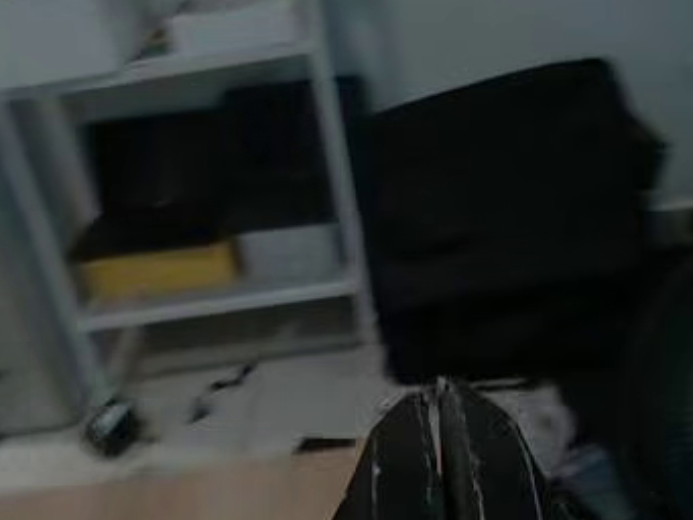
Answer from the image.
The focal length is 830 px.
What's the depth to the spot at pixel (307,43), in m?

Approx. 1.225 m.

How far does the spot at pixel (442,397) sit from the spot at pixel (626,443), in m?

Approx. 0.711 m.

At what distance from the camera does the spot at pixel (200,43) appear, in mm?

Approx. 1230 mm.

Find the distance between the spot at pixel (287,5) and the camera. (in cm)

Approx. 119.9 cm.

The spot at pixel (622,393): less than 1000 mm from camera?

Yes.

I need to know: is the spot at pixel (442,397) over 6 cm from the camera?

Yes.

